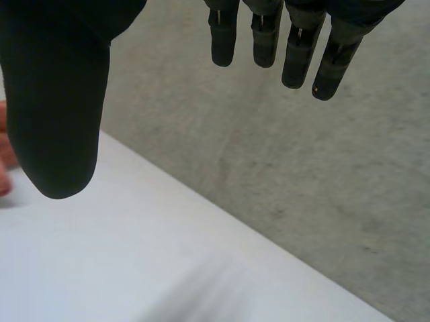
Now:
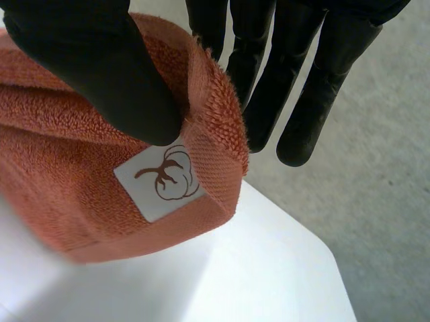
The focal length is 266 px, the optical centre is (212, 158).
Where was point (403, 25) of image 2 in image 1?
out of view
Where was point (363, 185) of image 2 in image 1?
out of view
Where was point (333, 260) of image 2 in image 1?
out of view
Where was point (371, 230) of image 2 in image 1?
out of view
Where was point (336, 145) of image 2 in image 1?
out of view
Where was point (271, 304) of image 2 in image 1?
out of view
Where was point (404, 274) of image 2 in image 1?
out of view
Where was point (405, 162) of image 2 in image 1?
out of view
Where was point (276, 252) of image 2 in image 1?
out of view
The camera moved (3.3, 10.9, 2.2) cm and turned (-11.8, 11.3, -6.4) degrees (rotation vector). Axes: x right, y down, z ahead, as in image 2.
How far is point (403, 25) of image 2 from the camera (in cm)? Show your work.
Match in image 1: out of view, so can't triangulate
Estimated depth ≈ 53.2 cm
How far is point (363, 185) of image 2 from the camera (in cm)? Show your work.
Match in image 1: out of view, so can't triangulate
Estimated depth ≈ 61.6 cm
